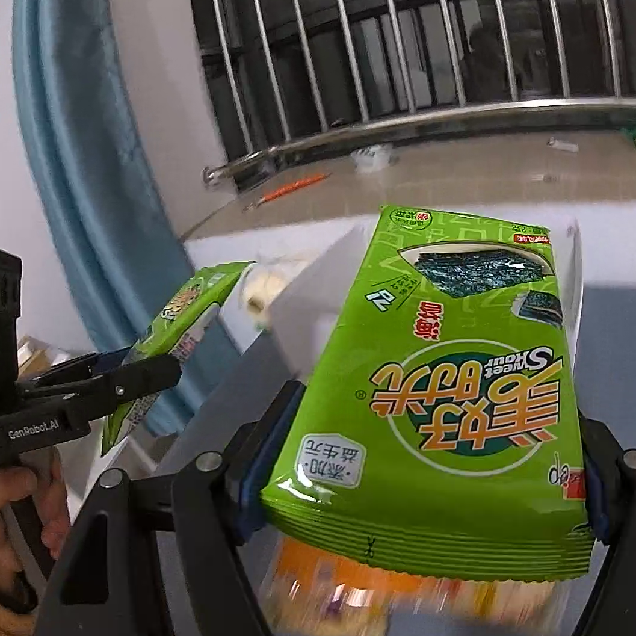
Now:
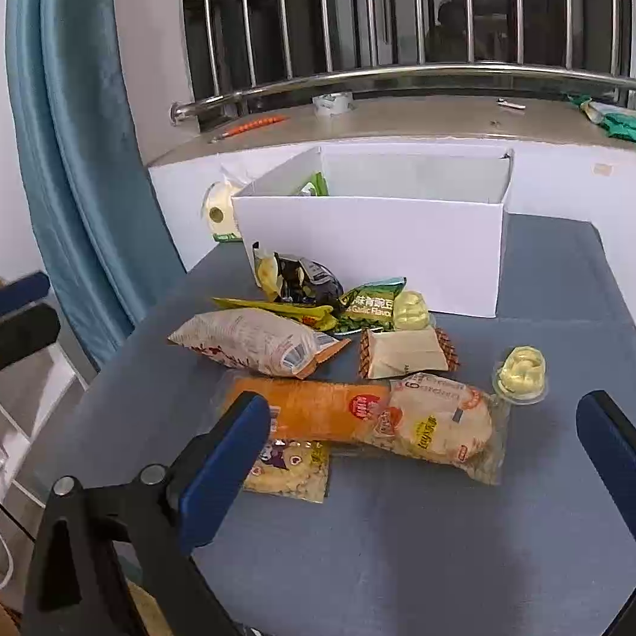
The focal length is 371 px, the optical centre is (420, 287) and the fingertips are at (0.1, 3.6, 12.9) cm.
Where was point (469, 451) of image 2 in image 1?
[531, 608]
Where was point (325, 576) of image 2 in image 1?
out of view
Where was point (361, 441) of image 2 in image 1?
[421, 601]
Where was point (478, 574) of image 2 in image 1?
out of view
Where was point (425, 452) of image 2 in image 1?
[485, 612]
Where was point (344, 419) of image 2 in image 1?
[403, 579]
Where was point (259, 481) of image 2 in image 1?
[318, 632]
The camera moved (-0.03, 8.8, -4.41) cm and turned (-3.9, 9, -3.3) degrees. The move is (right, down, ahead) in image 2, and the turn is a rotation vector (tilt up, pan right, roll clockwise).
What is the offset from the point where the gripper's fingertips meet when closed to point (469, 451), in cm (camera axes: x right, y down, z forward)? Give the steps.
Match in image 1: (531, 608)
Lens distortion: too large to triangulate
Depth by eye ≈ 23.2 cm
Right of the camera ≈ 3.3 cm
Down from the camera ≈ 11.1 cm
From the fingertips = (right, down, depth) - fingertips = (3.3, 11.1, 23.2) - (0.1, 3.6, 12.9) = (3.2, 7.5, 10.3) cm
If I closed now, would that point be between the fingertips? no
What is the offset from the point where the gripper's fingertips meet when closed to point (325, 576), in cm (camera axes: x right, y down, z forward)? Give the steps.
Match in image 1: out of view, so can't triangulate
Depth by eye ≈ 17.1 cm
Right of the camera ≈ -5.8 cm
Down from the camera ≈ 17.8 cm
From the fingertips = (right, down, depth) - fingertips = (-5.8, 17.8, 17.1) - (0.1, 3.6, 12.9) = (-5.9, 14.2, 4.2) cm
If I closed now, would that point be between the fingertips? no
